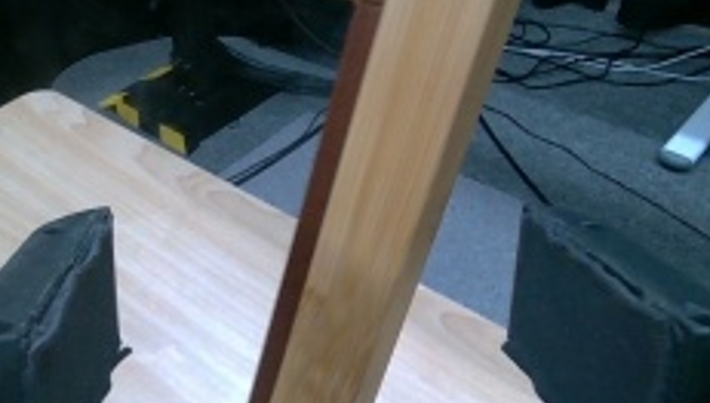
- sensor-to-spot at (674, 149) distance: 1.52 m
- sensor-to-spot at (693, 330) distance: 0.07 m
- the spot at (686, 250) observed depth: 1.35 m
- the spot at (656, 32) camera distance: 1.94 m
- the spot at (696, 75) depth: 1.80 m
